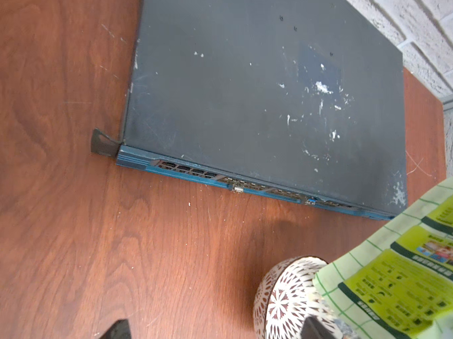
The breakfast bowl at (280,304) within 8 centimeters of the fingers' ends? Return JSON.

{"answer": false}

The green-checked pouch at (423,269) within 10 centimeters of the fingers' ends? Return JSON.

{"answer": false}

